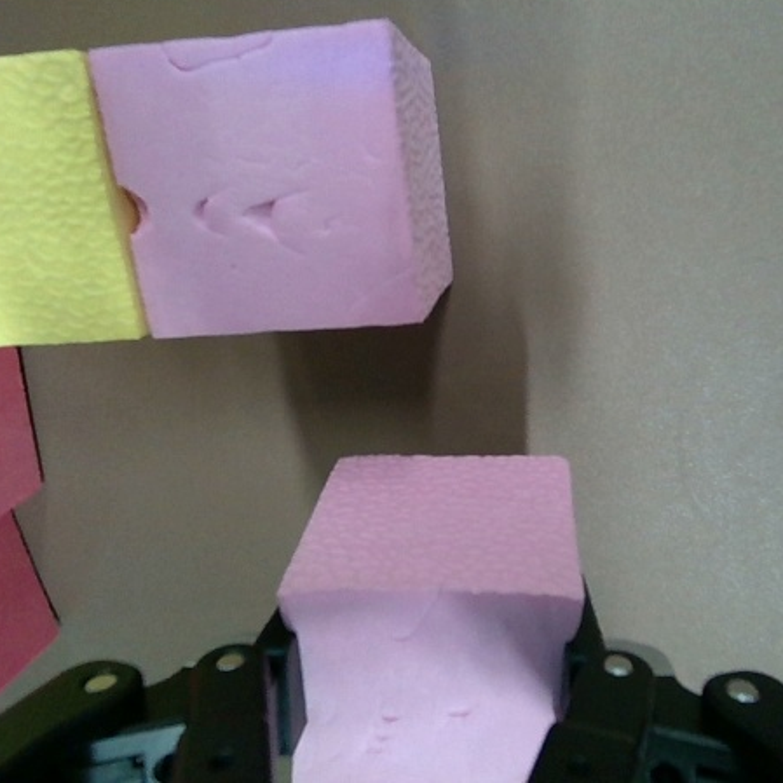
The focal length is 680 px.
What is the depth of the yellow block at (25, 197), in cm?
13.9
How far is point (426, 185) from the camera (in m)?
0.16
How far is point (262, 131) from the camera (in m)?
0.14
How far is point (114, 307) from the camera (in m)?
0.15
